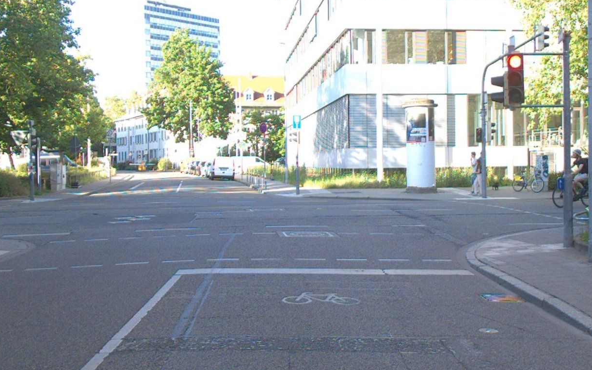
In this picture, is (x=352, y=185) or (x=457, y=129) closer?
(x=352, y=185)

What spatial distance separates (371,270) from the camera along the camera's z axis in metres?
11.5

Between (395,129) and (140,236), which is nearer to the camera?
(140,236)

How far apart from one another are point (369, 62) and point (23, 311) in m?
44.3

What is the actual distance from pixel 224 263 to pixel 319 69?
50731 millimetres

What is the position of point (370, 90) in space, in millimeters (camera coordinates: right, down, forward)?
(4483, -5407, 46868)

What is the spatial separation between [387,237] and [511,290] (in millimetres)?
6055

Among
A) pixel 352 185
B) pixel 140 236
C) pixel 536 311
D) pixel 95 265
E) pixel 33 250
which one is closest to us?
pixel 536 311

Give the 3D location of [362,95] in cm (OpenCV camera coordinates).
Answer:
(402, -513, 4697)

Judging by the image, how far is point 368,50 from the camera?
51.7 meters

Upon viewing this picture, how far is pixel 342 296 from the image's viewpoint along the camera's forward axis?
9.28 meters

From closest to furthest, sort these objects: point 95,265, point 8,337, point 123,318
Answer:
1. point 8,337
2. point 123,318
3. point 95,265

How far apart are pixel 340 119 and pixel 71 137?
69.2ft

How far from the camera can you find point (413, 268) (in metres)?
11.6

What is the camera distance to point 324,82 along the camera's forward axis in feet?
195

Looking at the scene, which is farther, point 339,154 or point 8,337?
point 339,154

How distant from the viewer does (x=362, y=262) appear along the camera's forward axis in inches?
489

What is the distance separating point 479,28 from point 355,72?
8.17 meters

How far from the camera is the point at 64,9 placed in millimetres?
39417

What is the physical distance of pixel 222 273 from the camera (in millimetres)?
11028

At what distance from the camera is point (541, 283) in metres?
9.83

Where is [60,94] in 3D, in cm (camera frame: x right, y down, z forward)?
(-1349, -498, 4546)

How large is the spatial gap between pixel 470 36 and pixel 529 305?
4063 cm
